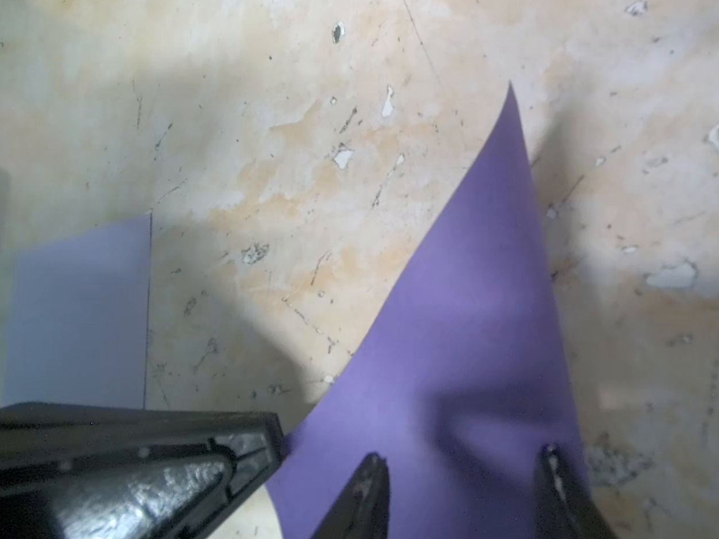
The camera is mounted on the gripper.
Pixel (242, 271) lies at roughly 17.3 cm from the camera.
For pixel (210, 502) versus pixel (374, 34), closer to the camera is pixel (210, 502).
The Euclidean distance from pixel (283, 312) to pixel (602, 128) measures 12.3 cm.
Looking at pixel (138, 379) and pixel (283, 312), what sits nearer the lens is pixel (283, 312).
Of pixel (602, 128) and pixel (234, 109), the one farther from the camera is pixel (234, 109).
